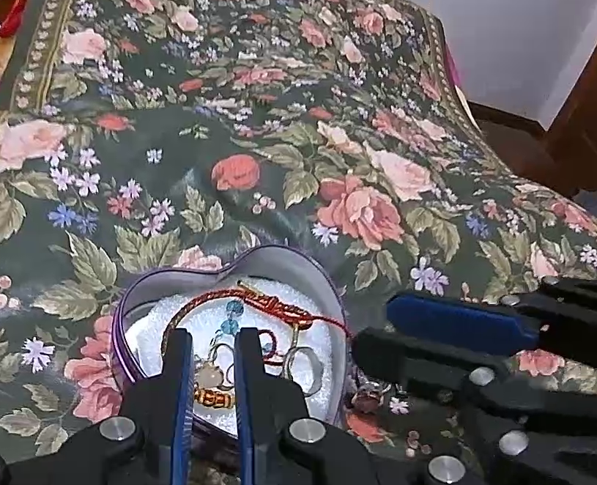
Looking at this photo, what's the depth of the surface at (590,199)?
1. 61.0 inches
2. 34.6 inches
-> 1.
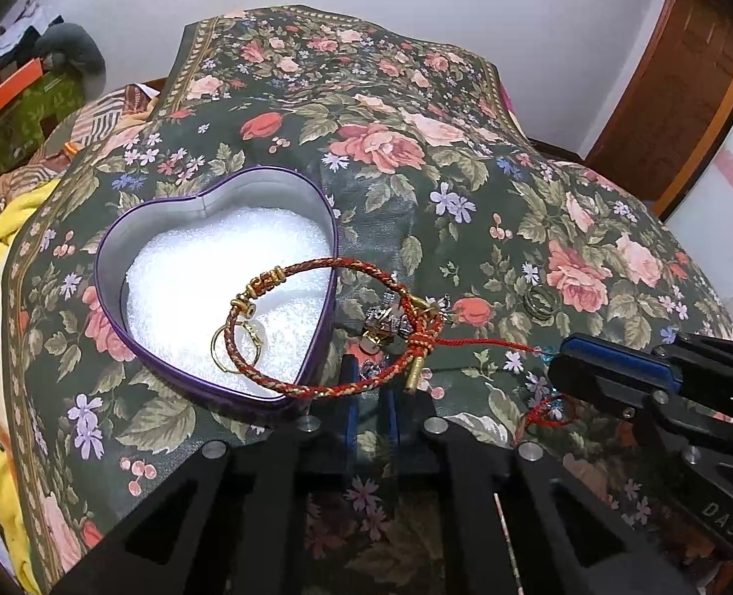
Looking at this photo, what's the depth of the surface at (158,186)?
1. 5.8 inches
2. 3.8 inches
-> 1.
